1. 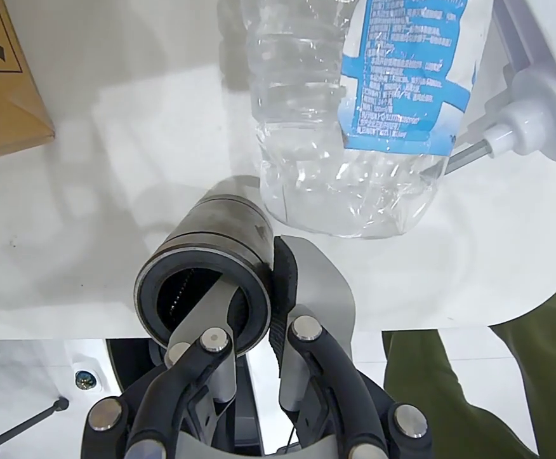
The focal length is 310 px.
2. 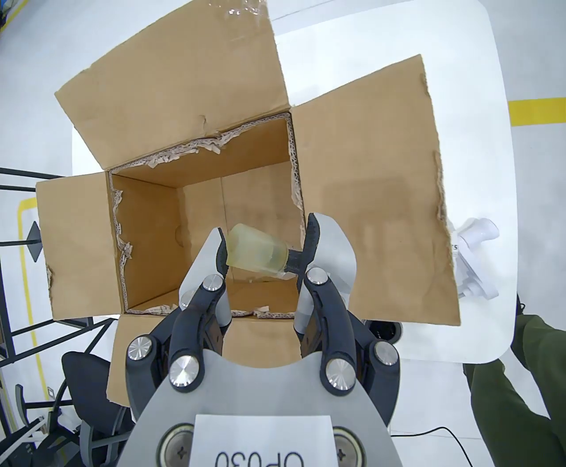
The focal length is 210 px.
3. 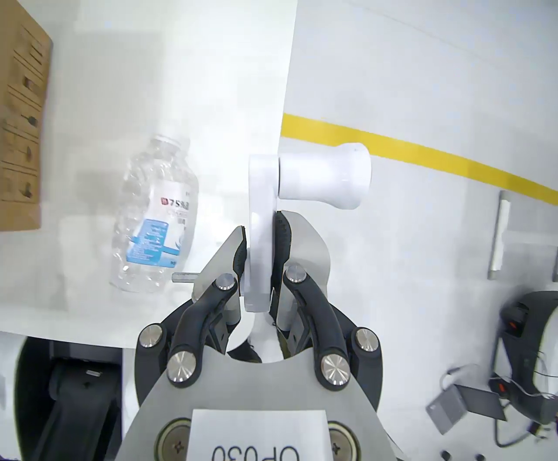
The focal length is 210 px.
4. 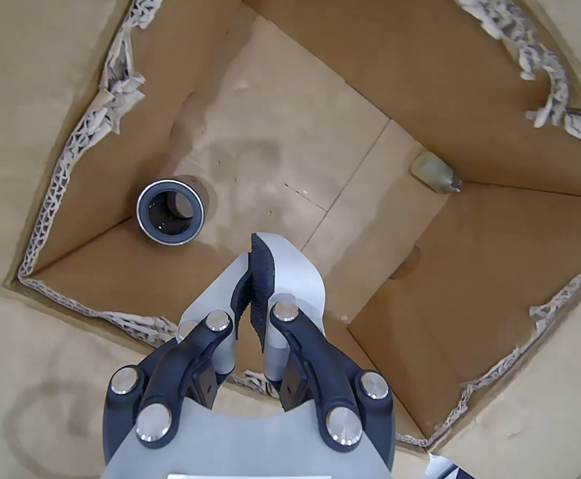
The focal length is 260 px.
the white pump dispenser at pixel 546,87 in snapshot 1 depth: 10.9 centimetres
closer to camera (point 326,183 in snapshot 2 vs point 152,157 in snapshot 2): point 326,183 in snapshot 2
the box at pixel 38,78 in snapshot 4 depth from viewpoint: 7.8 centimetres
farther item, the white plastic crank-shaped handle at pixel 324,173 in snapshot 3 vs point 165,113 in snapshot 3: point 165,113 in snapshot 3
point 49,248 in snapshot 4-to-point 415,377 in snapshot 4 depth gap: 12.9 centimetres
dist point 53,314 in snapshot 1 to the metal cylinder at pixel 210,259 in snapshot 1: 17.6 centimetres
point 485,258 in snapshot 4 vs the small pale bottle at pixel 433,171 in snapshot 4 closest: point 485,258 in snapshot 4
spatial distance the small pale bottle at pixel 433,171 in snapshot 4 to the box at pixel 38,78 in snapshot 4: 31.0 centimetres
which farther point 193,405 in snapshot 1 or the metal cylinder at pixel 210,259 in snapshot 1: the metal cylinder at pixel 210,259 in snapshot 1
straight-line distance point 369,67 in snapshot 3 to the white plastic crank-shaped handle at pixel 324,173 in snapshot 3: 121.7 centimetres
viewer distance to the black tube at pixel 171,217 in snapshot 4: 21.4 centimetres
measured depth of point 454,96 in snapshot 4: 19.0 centimetres
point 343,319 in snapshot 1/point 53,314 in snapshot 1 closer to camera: point 343,319 in snapshot 1
